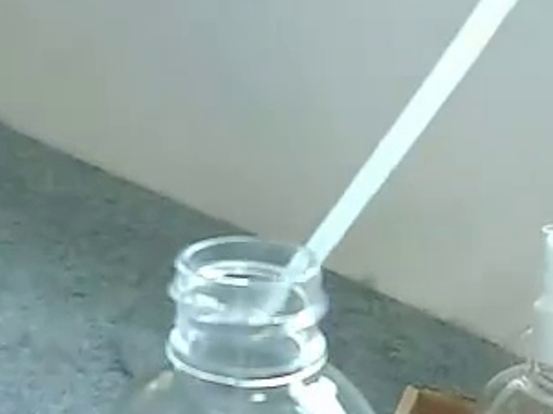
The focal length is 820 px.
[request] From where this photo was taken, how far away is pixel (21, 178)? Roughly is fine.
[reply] 590 millimetres.
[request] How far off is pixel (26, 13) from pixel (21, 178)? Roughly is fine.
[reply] It comes to 148 millimetres.
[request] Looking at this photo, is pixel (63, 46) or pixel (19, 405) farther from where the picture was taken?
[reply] That would be pixel (63, 46).
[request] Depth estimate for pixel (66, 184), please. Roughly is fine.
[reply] The depth is 597 millimetres.
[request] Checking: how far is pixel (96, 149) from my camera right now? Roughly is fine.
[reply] That's 646 millimetres.
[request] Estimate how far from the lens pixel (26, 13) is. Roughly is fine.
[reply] Around 661 millimetres.
